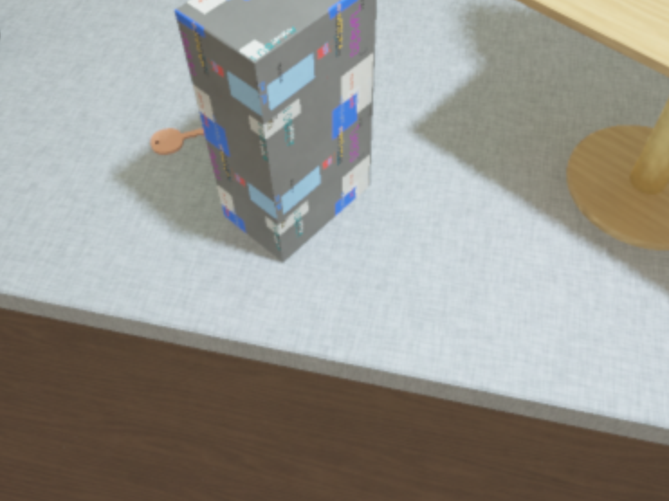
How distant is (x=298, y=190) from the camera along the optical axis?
0.466 m

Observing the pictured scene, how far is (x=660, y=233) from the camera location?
0.512 m

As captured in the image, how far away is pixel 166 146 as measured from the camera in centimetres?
57.2

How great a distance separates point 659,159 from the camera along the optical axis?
1.644 ft

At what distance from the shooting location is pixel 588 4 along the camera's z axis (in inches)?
15.36

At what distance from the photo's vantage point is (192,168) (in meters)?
0.564

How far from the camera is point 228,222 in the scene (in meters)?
0.535

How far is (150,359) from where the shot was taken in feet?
4.289
